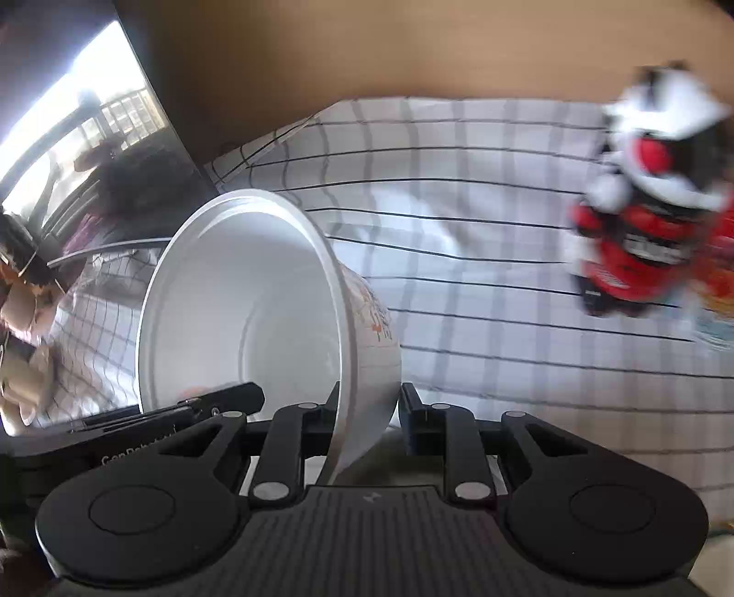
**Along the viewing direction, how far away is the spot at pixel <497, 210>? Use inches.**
Approximately 12 inches.

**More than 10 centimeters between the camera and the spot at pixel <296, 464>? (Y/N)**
N.

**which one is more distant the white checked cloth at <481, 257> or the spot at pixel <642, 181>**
It's the white checked cloth at <481, 257>.

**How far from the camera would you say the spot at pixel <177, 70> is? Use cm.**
I'd say 28 centimeters.

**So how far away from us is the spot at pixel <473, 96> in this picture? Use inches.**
It's roughly 10 inches from the lens.

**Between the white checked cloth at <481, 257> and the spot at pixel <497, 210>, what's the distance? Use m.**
roughly 0.05 meters

